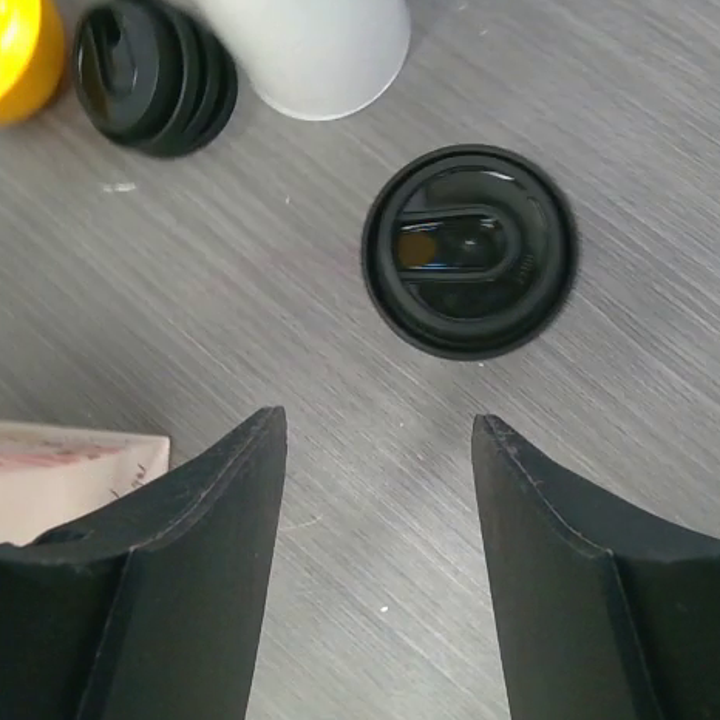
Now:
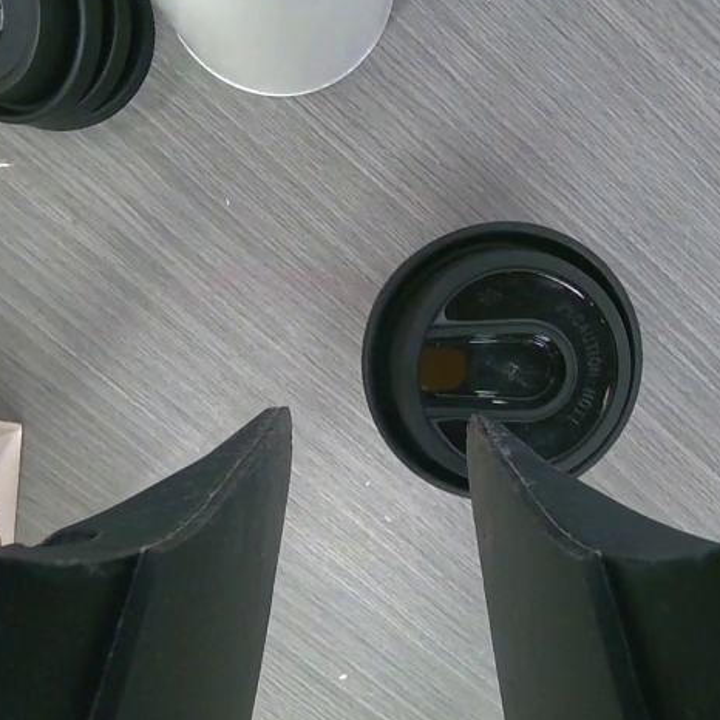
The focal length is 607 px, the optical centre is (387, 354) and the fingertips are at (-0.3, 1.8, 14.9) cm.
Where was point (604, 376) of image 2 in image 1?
[541, 246]
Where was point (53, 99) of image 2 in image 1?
[163, 129]
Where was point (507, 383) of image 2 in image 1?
[466, 256]
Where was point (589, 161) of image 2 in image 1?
[576, 144]
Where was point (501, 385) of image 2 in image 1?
[462, 258]
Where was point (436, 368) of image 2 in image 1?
[411, 248]
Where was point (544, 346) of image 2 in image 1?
[491, 224]
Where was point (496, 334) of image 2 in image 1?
[454, 218]
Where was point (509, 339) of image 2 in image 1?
[464, 219]
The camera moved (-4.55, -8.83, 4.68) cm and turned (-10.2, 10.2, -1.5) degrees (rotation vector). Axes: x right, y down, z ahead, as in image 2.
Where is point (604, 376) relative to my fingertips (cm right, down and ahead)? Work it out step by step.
Match in image 1: (541, 246)
Lens distortion: small
With the camera's turn undone = (541, 246) rotated by (10.2, -10.2, 1.5) degrees = (438, 137)
Parallax in y = 137 - 376 = -239 px
Pixels from centre = 137 - 354 = -217 px
Depth = (focal length * move down - pixels from centre * move ahead) / parallax = (607 * (-8.83) - (-217) * 4.68) / (-239) = (-5359.81 - (-1015.56)) / (-239) = -4344.25 / (-239) = 18.2 cm
Right of the camera = (x - centre x) * depth / focal length = (604 - 387) * 18.2 / 607 = 6.5 cm
Down from the camera = (y - centre y) * depth / focal length = (376 - 354) * 18.2 / 607 = 0.7 cm
Offset = (right, down, depth) - fingertips = (6.5, 0.7, 18.2) - (-0.3, 1.8, 14.9) = (6.8, -1.1, 3.3) cm
Between the fingers? no
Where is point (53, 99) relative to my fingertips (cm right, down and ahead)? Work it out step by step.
Match in image 1: (163, 129)
Lens distortion: small
With the camera's turn undone = (163, 129) rotated by (10.2, -10.2, 1.5) degrees = (9, -42)
Parallax in y = -42 - 99 = -141 px
Pixels from centre = -42 - 354 = -396 px
Depth = (focal length * move down - pixels from centre * move ahead) / parallax = (607 * (-8.83) - (-396) * 4.68) / (-141) = (-5359.81 - (-1853.28)) / (-141) = -3506.53 / (-141) = 24.9 cm
Right of the camera: about -13.9 cm
Down from the camera: about -10.6 cm
Offset = (right, down, depth) - fingertips = (-13.9, -10.6, 24.9) - (-0.3, 1.8, 14.9) = (-13.6, -12.4, 10.0) cm
Between the fingers? no
